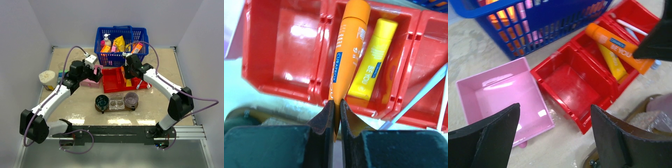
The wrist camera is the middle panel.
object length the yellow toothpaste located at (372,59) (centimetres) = 15
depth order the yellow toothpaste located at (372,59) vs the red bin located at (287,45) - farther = red bin
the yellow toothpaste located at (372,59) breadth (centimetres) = 3
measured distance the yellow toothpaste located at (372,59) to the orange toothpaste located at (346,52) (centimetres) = 9
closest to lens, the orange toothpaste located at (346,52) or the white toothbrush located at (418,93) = orange toothpaste
